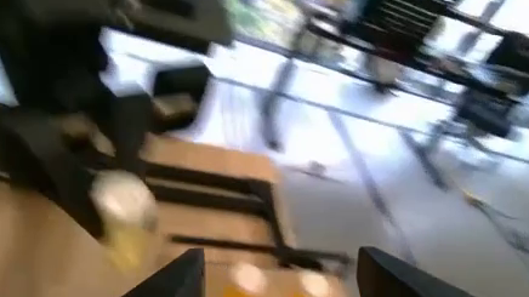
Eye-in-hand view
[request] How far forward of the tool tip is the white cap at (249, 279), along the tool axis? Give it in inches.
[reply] 7.0 inches.
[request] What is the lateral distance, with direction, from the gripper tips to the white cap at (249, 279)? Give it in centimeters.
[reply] Left by 1.1 centimeters.
